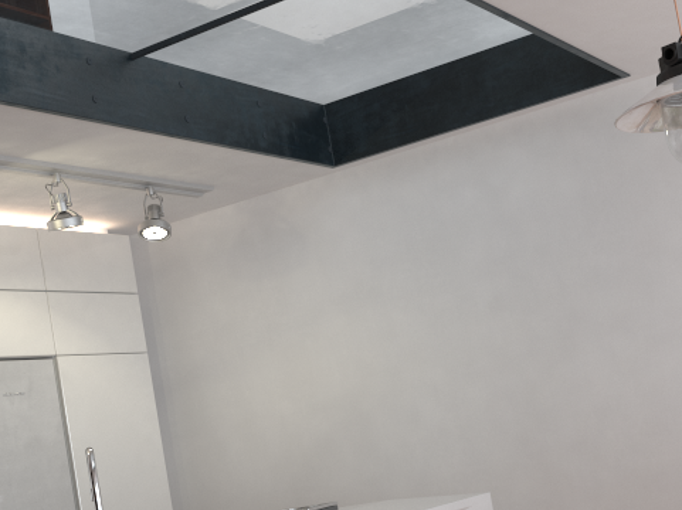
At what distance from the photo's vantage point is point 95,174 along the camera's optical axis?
18.0ft

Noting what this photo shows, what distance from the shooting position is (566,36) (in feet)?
15.3

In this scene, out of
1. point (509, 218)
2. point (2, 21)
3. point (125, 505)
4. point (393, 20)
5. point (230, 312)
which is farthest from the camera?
point (230, 312)

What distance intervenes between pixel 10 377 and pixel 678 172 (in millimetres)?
3086

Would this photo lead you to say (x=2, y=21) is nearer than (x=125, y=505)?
Yes

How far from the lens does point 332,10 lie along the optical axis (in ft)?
16.1

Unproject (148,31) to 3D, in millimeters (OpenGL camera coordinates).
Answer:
(-714, 827, -4819)

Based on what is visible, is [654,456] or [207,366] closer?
[654,456]

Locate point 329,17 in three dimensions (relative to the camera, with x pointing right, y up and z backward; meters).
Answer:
(-0.04, 0.92, -4.97)

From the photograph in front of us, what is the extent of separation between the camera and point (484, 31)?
5438mm

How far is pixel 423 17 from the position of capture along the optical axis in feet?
16.9

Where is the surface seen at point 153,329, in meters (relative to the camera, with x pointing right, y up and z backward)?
(-1.00, -0.40, -6.84)

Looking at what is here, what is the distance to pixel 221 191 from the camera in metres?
6.27

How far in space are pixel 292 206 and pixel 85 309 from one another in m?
1.14

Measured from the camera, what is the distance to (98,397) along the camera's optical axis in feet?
20.2

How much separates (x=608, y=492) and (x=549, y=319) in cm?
81

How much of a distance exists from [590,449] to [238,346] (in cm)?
198

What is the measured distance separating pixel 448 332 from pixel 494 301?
0.91 feet

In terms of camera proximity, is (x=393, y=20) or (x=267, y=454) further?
(x=267, y=454)

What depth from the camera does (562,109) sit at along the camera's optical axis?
18.4ft

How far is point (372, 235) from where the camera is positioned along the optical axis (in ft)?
20.1

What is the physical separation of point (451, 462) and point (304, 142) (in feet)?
5.40

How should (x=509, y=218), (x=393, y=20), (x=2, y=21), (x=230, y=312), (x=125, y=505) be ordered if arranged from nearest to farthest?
(x=2, y=21) < (x=393, y=20) < (x=509, y=218) < (x=125, y=505) < (x=230, y=312)
